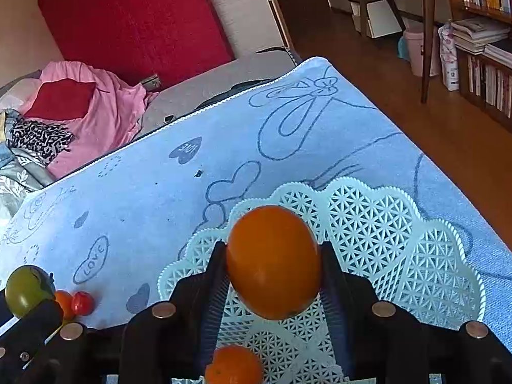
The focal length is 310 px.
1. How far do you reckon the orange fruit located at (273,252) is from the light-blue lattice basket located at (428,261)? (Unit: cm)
roughly 11.0 centimeters
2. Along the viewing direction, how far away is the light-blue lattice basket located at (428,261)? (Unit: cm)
About 16.1 centimeters.
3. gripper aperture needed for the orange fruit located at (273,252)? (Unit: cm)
Something like 3.4 centimeters.
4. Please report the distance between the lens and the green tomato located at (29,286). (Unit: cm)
Its depth is about 12.5 centimeters.
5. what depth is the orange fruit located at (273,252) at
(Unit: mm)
The orange fruit located at (273,252) sits about 105 millimeters away.
